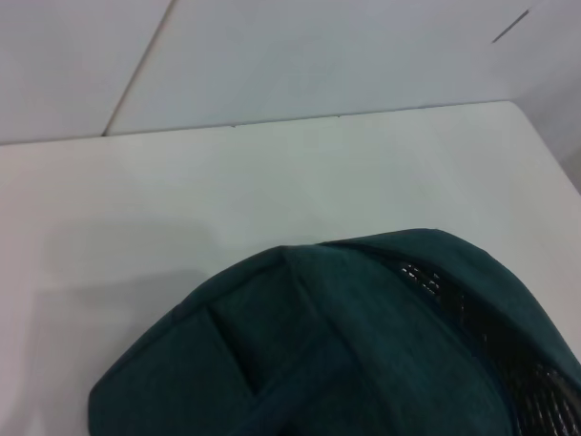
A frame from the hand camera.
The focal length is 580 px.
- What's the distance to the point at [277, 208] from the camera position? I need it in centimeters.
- About 45.9 centimeters.
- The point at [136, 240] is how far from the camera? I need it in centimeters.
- Its depth is about 37.4 centimeters.
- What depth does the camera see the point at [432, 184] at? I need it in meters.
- Roughly 0.601 meters.
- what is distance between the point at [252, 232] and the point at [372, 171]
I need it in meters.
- Just about 0.172 meters.
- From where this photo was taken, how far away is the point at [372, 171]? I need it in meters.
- It's 0.555 meters away.
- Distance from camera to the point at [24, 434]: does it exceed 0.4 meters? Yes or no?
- No
